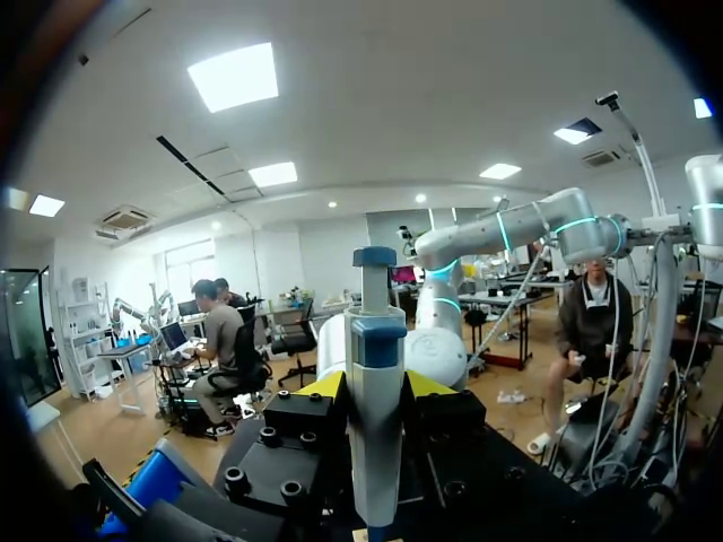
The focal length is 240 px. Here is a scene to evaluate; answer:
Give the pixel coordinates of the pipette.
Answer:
[373, 340]

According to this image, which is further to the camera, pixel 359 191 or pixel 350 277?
pixel 350 277

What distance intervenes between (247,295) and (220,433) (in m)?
3.17

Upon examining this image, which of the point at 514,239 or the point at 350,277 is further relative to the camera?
the point at 350,277

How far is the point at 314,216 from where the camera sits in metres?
4.94

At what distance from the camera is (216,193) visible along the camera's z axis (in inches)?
107.62

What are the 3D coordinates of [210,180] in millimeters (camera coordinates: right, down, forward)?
(-2048, -1298, 2309)

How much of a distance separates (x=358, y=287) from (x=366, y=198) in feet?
6.50

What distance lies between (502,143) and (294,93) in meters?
2.68

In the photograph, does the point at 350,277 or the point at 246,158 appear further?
the point at 350,277

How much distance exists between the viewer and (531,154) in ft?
8.95

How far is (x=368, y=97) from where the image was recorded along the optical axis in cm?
161.9

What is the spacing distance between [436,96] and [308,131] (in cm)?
128.8

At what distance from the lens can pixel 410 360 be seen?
29.1 centimetres

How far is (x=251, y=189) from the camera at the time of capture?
3.02 meters

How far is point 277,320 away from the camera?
12.083 feet

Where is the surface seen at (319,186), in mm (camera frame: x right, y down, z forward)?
(-876, -1558, 3603)

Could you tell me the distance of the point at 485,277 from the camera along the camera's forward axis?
4229mm
